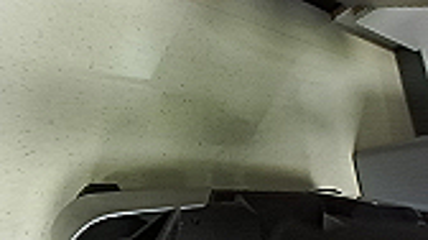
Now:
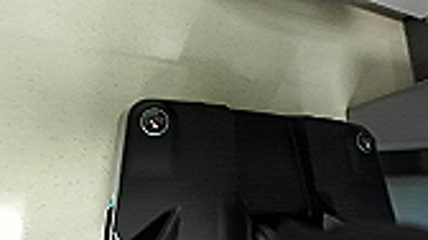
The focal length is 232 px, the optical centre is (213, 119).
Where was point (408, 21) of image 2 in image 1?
[399, 52]
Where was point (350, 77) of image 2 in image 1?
[352, 114]
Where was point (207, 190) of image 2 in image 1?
out of view
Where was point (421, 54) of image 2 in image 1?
[416, 88]
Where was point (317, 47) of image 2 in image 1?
[318, 79]
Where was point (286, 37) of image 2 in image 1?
[286, 67]
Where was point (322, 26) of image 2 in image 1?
[322, 55]
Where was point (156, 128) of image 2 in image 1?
out of view
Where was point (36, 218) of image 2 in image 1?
out of view
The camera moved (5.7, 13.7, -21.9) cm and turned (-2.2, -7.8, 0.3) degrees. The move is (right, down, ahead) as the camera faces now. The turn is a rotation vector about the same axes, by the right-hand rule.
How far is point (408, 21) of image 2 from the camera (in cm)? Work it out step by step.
Same point in image 1: (399, 52)
Lens distortion: small
With the camera's turn undone = (399, 52) rotated by (2.2, 7.8, -0.3) degrees = (460, 31)
Shift in x = 460 - 408 = 52 px
Pixels from centre = 460 - 213 = 247 px
Depth = (focal length · move right - pixels from centre · move ahead) / shift = (232 · 5.7 - 247 · (-21.9)) / 52 = (1322.4 - (-5409.3)) / 52 = 6731.7 / 52 = 129.5 cm
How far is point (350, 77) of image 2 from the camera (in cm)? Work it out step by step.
Same point in image 1: (352, 114)
Lens distortion: small
With the camera's turn undone = (352, 114) rotated by (2.2, 7.8, -0.3) degrees = (399, 103)
Shift in x = 399 - 350 = 49 px
Pixels from centre = 399 - 213 = 186 px
Depth = (focal length · move right - pixels from centre · move ahead) / shift = (232 · 5.7 - 186 · (-21.9)) / 49 = (1322.4 - (-4073.4)) / 49 = 5395.8 / 49 = 110.1 cm
